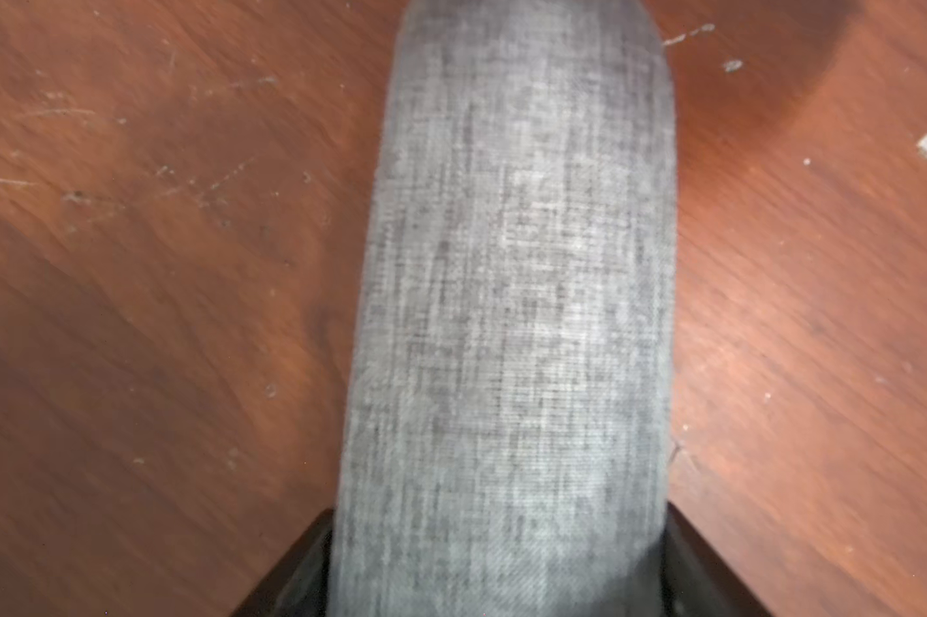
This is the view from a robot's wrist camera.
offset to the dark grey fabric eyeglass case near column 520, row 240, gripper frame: 0.003 meters to the right, then 0.058 meters up, then 0.004 meters forward
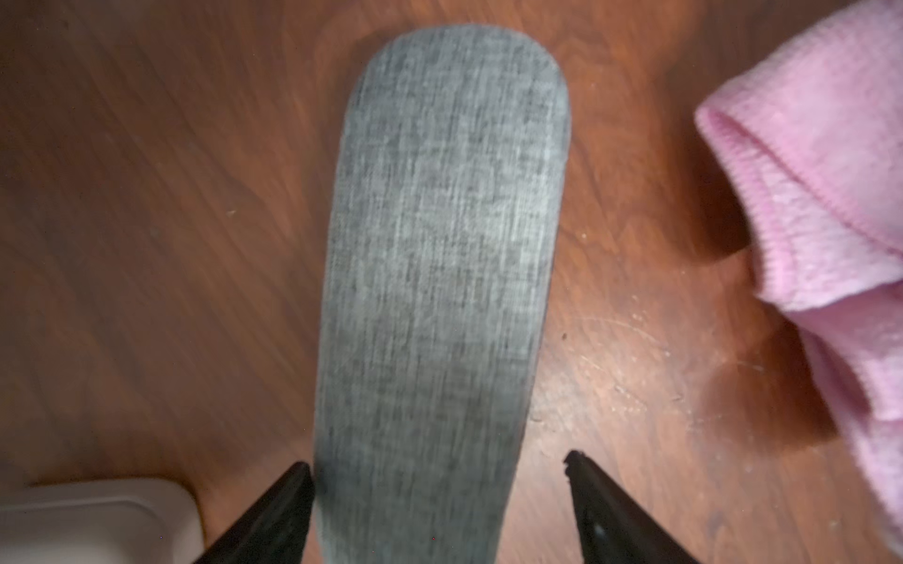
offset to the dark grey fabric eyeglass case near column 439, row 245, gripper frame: 0.002 meters to the left, then 0.062 meters up, then 0.009 meters forward
